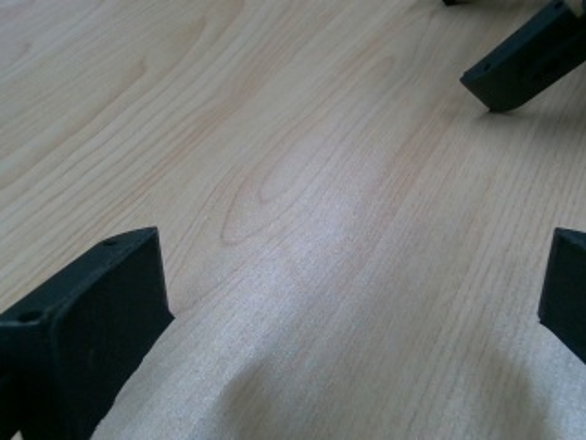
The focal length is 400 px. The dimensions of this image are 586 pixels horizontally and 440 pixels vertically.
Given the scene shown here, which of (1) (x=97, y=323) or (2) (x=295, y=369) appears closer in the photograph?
(1) (x=97, y=323)

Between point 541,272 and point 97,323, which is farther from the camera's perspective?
point 541,272

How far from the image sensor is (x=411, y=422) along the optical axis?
9.5cm

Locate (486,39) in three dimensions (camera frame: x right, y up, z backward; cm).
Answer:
(9.5, 8.9, -18.9)

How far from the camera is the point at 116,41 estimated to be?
249 mm

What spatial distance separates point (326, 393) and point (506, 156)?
10.4 centimetres

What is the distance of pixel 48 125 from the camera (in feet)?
0.66

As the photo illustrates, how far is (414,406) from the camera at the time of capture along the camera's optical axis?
3.81 inches

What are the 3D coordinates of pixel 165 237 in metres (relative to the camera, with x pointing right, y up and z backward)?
(-0.046, -0.006, -0.144)

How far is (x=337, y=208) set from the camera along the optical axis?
0.457 ft

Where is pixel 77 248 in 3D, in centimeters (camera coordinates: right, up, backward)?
(-7.9, -1.0, -14.8)

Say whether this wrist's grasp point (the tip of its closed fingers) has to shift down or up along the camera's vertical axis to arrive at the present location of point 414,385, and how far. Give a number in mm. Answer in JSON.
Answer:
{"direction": "down", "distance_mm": 36}

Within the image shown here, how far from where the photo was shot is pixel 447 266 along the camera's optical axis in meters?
0.12

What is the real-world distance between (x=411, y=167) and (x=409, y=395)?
80mm

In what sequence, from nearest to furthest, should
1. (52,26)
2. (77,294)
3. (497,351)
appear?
(77,294)
(497,351)
(52,26)

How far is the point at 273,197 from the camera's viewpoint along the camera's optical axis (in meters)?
0.15

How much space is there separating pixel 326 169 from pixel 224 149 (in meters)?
0.05

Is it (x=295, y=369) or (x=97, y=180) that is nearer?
(x=295, y=369)

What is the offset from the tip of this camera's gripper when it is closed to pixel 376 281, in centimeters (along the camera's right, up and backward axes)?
(1.0, -1.2, -0.7)

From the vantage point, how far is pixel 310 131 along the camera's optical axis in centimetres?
16.7

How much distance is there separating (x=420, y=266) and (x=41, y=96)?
21.9 centimetres

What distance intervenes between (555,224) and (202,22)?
0.736 feet

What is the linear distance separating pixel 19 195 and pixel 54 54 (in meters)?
0.13

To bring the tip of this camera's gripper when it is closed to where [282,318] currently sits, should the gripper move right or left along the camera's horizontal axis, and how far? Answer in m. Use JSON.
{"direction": "left", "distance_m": 0.018}

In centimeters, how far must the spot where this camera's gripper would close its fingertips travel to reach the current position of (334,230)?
2.2

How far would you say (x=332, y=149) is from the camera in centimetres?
15.8

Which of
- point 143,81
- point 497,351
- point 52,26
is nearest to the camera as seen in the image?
point 497,351
